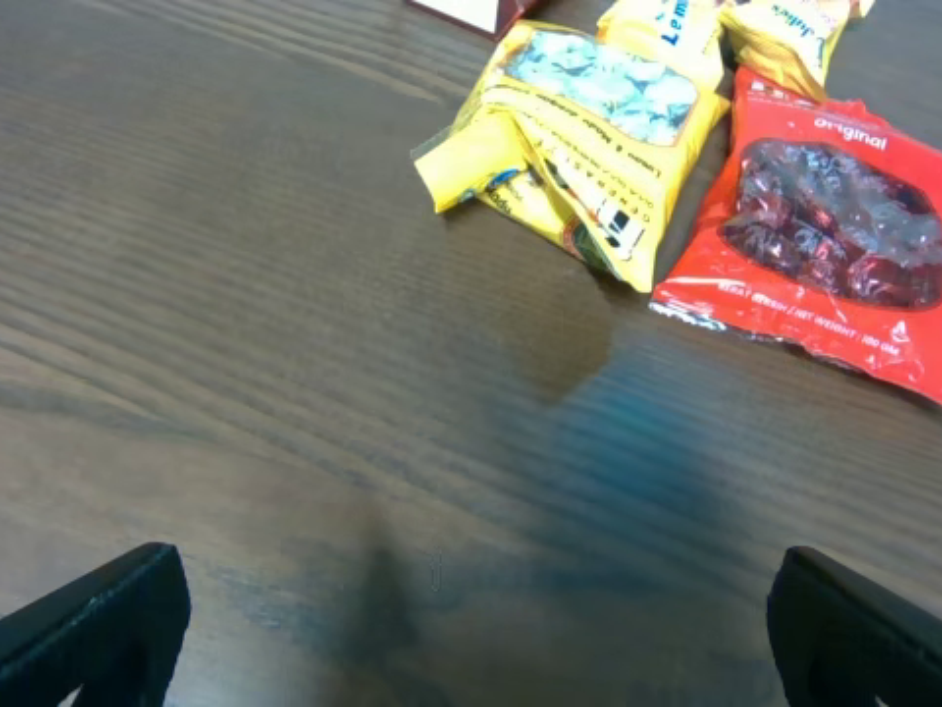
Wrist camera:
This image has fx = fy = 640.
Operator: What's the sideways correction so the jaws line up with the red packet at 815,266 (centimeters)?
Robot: 12.3 to the right
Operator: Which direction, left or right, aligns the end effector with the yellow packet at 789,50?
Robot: right
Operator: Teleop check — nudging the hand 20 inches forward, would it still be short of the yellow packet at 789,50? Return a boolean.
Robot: False
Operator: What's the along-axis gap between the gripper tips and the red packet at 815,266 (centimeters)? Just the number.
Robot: 14.8
